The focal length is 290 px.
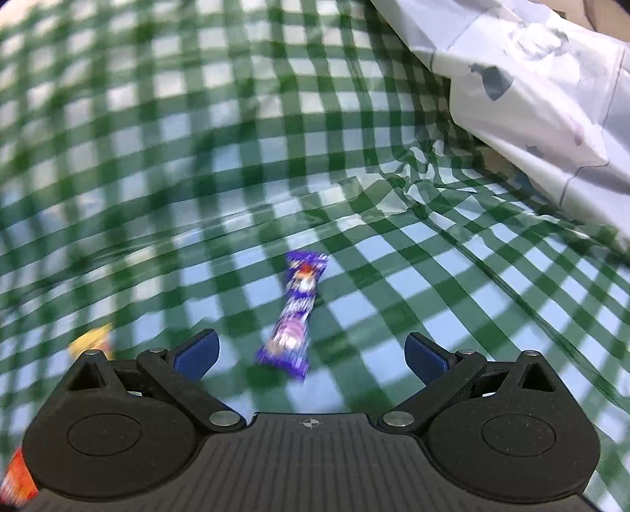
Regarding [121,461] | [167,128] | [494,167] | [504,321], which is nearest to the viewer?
[121,461]

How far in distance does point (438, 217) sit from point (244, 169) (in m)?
0.243

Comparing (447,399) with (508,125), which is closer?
(447,399)

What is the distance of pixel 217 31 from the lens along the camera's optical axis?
0.897ft

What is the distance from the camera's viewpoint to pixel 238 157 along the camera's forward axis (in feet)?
1.098

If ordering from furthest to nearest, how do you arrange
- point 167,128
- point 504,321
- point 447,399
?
point 167,128 → point 504,321 → point 447,399

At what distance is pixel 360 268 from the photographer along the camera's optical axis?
28.1 cm

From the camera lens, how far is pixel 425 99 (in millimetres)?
428

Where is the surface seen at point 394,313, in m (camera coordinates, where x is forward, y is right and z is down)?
(0.235, 0.068, 0.042)

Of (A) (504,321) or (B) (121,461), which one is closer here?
(B) (121,461)

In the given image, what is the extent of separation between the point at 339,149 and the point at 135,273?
30.9 centimetres

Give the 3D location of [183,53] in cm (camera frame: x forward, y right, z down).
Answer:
(26.6, -15.7, -25.5)

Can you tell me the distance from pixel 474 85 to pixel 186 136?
40.0 centimetres

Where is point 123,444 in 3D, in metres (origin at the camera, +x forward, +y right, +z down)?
(0.041, -0.037, 0.036)

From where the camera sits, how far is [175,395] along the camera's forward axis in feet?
0.209

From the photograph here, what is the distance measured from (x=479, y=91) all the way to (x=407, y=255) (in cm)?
28.7

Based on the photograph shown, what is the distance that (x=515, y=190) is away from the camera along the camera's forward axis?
0.374m

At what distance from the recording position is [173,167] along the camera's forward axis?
0.302 m

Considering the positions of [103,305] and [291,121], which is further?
[291,121]

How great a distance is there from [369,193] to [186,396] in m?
0.343

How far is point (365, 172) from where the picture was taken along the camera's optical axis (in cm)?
40.9

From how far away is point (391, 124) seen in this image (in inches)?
16.27

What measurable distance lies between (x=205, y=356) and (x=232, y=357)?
0.107 meters
